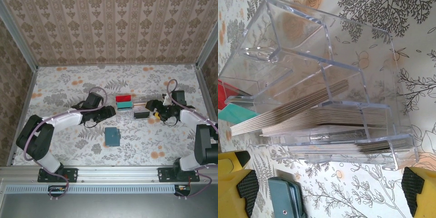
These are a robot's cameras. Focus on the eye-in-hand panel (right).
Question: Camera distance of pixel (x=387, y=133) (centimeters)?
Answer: 14.1 cm

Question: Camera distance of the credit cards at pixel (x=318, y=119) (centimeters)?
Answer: 9.9 cm

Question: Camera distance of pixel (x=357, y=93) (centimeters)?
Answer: 16.4 cm

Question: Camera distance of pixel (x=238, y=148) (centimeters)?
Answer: 50.7 cm

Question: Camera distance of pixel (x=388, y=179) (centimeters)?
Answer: 15.3 cm

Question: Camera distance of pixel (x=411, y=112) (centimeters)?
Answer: 13.1 cm

